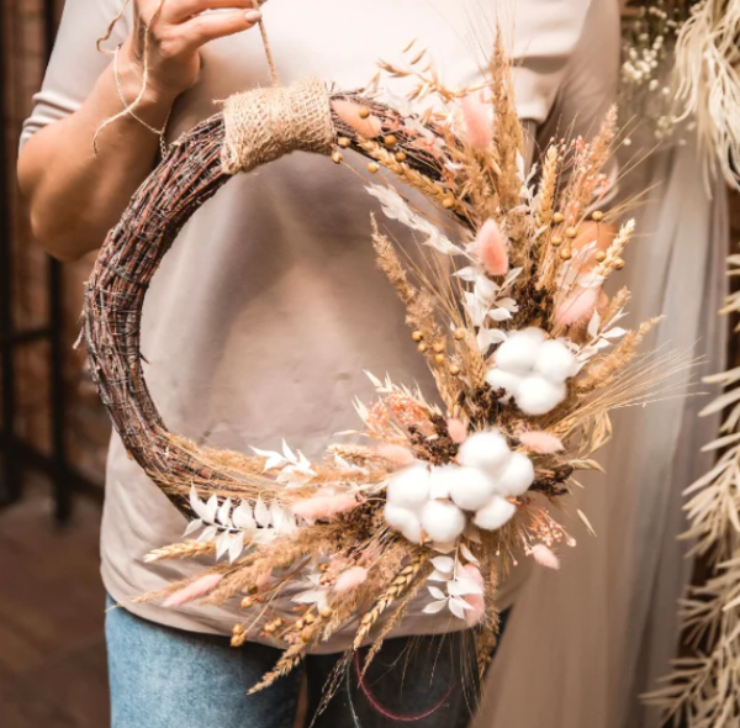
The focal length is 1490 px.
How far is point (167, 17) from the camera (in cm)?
121.5
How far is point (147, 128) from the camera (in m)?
1.293
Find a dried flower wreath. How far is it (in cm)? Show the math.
Pixel: (469, 336)
Opposite edges: (262, 686), (503, 49)
Apparent size = √((503 − 262)² + (686 − 49)²) = 681 px
Physical size ≈ 54.6 cm
Depth = focal length × physical size ÷ apparent size = 1490 × 54.6 ÷ 681 = 119.5 cm
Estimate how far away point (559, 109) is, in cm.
140.6
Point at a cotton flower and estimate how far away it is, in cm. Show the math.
Pixel: (533, 370)
Opposite edges: (505, 342), (561, 401)
Apparent size = √((561 − 505)² + (401 − 342)²) = 81 px
Physical size ≈ 6.4 cm
Depth = focal length × physical size ÷ apparent size = 1490 × 6.4 ÷ 81 = 117.7 cm
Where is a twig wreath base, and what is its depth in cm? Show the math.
Pixel: (153, 238)
Opposite edges: (120, 434), (271, 90)
Apparent size = √((271 − 120)² + (434 − 90)²) = 376 px
Physical size ≈ 31.7 cm
Depth = focal length × physical size ÷ apparent size = 1490 × 31.7 ÷ 376 = 125.6 cm
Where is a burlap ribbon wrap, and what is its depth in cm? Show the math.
Pixel: (276, 125)
Opposite edges: (223, 143), (328, 105)
Apparent size = √((328 − 223)² + (143 − 105)²) = 112 px
Physical size ≈ 9.2 cm
Depth = focal length × physical size ÷ apparent size = 1490 × 9.2 ÷ 112 = 122.4 cm
